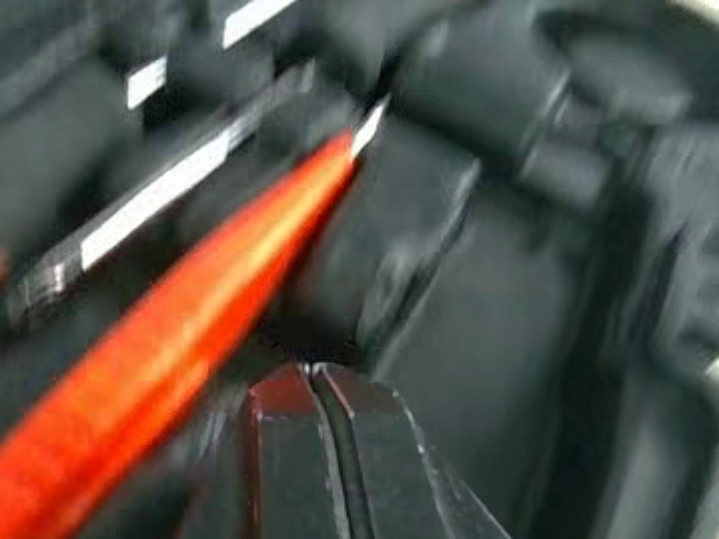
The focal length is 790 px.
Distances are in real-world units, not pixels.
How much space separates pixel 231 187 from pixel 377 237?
0.027 metres

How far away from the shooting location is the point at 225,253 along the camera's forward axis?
0.406ft

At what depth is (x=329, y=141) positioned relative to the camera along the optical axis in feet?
0.499

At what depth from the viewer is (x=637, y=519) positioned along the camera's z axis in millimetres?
112

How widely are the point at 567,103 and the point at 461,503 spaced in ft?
0.469

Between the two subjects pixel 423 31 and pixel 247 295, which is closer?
pixel 247 295

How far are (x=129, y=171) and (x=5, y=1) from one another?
0.135 ft

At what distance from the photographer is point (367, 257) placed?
5.15 inches

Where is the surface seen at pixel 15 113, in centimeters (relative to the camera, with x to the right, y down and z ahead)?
(-5.8, -2.7, 12.9)

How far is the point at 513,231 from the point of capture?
0.565 feet

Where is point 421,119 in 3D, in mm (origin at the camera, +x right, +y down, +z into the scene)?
(12, -32, 176)

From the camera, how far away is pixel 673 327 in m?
0.134

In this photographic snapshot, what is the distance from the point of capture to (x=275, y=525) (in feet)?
0.198

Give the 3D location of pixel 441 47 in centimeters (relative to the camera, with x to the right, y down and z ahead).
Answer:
(1.7, -4.8, 18.2)

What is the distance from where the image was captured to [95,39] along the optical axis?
151mm

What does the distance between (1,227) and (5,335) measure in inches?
0.67

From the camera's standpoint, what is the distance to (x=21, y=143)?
0.125 meters

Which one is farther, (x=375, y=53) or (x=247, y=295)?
(x=375, y=53)

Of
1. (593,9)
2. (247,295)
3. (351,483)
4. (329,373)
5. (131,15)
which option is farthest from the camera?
(593,9)

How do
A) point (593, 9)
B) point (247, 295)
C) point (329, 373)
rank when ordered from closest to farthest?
point (329, 373), point (247, 295), point (593, 9)

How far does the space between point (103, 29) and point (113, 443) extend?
3.57 inches
